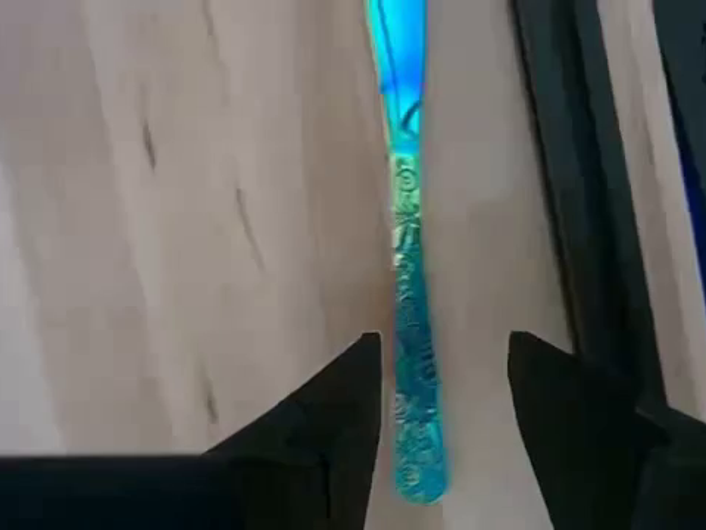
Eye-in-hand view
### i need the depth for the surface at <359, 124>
15.8 centimeters.

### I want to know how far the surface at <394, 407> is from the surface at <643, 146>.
11.3 centimeters.

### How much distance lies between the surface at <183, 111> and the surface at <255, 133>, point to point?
2.7 centimeters.

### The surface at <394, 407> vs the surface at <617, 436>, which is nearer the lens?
The surface at <617, 436>.

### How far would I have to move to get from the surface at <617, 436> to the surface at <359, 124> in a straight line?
12.4 centimeters.

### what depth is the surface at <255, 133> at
16.4 centimeters.

